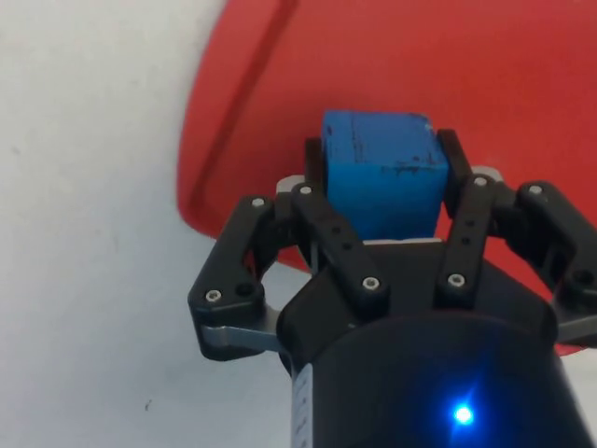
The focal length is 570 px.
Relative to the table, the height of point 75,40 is 0 inches.
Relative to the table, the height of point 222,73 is 1 inch.
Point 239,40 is 1 inch above the table.
